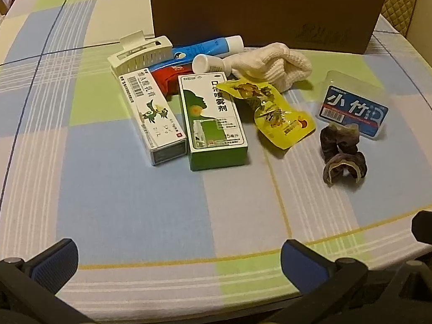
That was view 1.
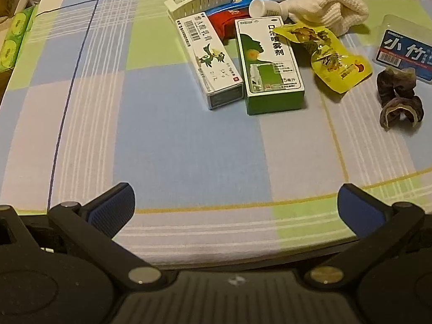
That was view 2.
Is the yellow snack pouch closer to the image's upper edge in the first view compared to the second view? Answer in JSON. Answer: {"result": "no"}
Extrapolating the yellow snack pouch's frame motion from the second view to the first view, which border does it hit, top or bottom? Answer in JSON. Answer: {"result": "bottom"}
